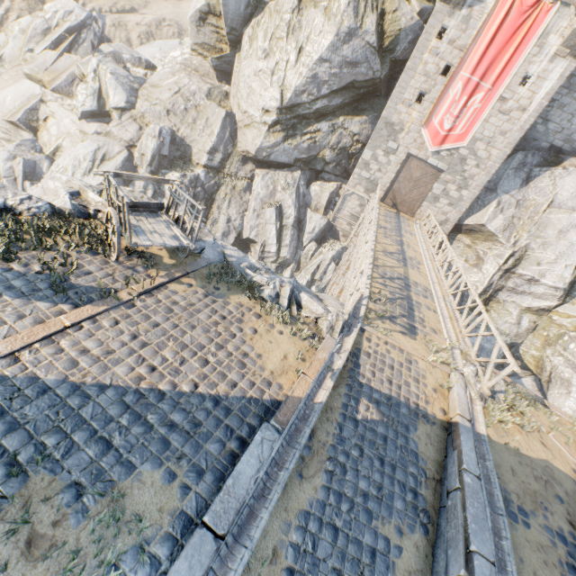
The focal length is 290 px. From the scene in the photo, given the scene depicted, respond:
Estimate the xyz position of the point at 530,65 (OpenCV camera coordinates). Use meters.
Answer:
(14.83, -13.62, 17.61)

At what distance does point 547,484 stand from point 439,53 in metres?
23.3

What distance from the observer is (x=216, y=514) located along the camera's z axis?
370 cm

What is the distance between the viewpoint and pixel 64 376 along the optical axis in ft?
14.5

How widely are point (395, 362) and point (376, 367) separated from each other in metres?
0.71

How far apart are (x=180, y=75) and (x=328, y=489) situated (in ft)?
107

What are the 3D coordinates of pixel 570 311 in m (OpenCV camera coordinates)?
(18.77, 1.59, 19.16)

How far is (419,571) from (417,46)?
83.6ft

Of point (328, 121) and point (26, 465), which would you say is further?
point (328, 121)

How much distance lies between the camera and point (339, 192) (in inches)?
1013

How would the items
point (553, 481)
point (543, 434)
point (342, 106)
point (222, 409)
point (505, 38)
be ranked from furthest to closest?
point (342, 106), point (505, 38), point (543, 434), point (553, 481), point (222, 409)

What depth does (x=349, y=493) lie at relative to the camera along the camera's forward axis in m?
5.34

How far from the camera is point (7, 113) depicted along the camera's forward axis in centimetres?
2355

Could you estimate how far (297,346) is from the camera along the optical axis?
22.4ft

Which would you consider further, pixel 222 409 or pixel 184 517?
pixel 222 409

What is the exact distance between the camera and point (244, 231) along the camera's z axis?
25078 mm

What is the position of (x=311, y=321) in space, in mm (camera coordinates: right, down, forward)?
(647, 916, 7812)

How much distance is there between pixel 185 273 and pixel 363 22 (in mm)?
22752

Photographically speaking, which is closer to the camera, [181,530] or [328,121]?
[181,530]

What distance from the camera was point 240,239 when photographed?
25578mm

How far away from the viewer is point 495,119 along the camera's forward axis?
63.1ft

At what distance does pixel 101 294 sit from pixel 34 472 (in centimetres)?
312

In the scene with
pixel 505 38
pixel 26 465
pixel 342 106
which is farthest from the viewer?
pixel 342 106
